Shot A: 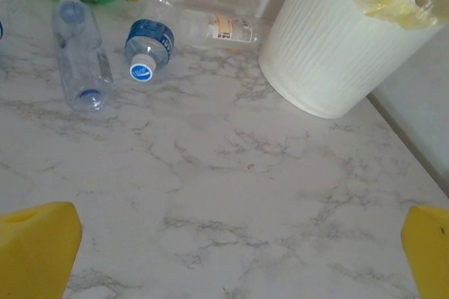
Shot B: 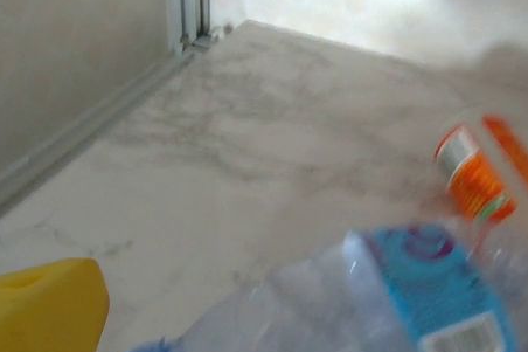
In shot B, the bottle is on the right.
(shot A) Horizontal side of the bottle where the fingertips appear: right
